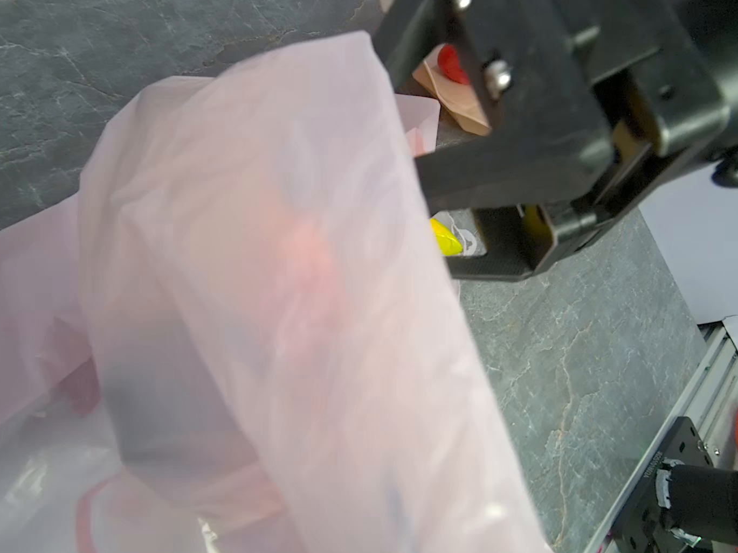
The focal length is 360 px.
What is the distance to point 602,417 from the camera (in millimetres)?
381

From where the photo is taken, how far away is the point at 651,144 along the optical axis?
83 mm

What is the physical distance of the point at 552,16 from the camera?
3.01 inches

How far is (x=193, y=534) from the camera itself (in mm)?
199

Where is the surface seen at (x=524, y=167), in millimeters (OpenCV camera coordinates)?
(32, -21, 74)

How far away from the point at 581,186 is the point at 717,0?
0.248 feet

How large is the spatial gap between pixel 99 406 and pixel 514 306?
13.35 inches

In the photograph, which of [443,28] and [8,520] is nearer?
[443,28]

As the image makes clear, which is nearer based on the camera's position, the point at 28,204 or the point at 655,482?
the point at 28,204

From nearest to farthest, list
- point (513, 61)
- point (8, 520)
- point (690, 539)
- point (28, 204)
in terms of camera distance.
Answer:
1. point (513, 61)
2. point (8, 520)
3. point (28, 204)
4. point (690, 539)

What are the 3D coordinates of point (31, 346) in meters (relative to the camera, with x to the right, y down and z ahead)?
(-0.178, 0.035, 0.191)

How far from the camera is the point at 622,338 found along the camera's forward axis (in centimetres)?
43.4

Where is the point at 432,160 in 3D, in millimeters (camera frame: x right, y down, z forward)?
(14, -24, 80)

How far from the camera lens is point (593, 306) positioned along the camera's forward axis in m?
0.426

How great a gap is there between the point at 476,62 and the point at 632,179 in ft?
0.196

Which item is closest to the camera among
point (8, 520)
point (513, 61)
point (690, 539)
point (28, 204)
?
point (513, 61)

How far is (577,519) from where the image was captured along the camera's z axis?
32.9 centimetres

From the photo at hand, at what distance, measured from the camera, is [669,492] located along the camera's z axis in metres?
0.370

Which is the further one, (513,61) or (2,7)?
(2,7)

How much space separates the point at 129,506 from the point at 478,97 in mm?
241

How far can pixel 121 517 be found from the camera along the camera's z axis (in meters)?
0.188

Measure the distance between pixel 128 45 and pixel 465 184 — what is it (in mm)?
295

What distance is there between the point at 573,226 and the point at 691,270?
23.82 inches
